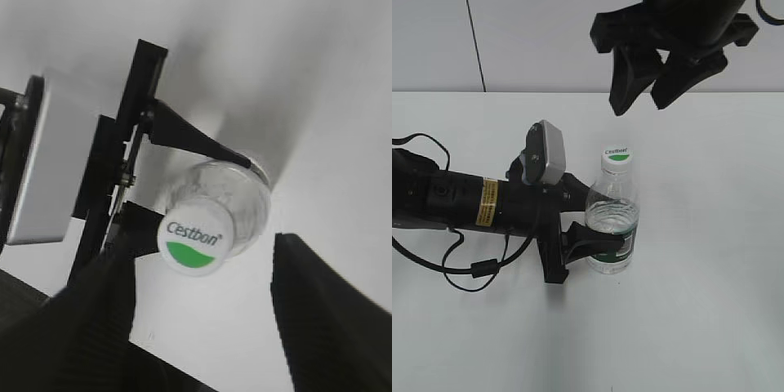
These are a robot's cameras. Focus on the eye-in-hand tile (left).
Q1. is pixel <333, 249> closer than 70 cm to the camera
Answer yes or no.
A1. Yes

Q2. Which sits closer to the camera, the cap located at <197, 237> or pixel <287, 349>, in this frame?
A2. Pixel <287, 349>

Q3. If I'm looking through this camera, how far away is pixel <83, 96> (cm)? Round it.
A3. About 17 cm

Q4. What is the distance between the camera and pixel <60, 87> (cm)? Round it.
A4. About 17 cm

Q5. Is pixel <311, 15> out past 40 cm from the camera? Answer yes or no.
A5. No

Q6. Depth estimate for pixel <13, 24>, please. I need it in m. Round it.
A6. About 0.36 m

